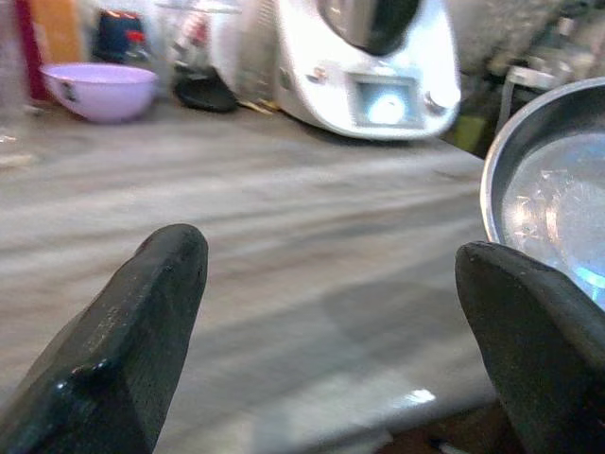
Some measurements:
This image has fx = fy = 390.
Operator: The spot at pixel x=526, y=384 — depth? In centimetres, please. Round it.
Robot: approximately 7 cm
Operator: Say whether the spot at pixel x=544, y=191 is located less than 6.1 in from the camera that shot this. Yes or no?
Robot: no
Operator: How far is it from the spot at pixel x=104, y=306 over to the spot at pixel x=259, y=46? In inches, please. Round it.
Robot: approximately 27 in
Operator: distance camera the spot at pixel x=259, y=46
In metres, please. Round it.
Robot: approximately 0.66 m
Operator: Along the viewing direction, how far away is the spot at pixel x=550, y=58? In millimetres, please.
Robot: approximately 791 mm
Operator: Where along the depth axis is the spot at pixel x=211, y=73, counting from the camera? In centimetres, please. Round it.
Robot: approximately 63 cm
